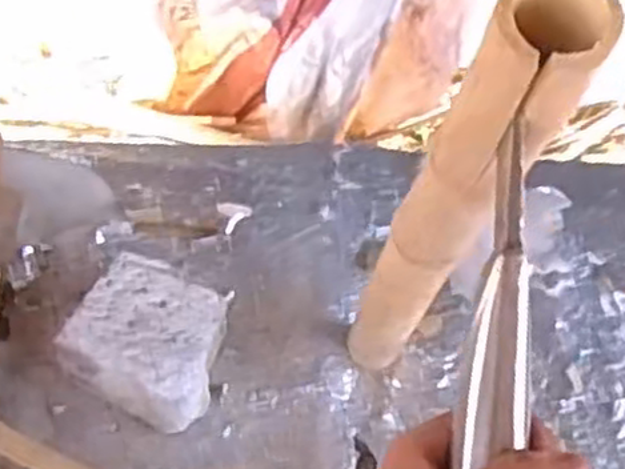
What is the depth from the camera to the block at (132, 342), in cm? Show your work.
Edge pixels: (63, 324), (208, 407)
Real size across the view ~ 14.9 cm
Size in pixels = sqrt((208 - 63)**2 + (407 - 324)**2) = 167 px
Focal length ~ 890 px
Depth = focal length * real size / size in pixels = 890 * 14.9 / 167 = 79.4 cm
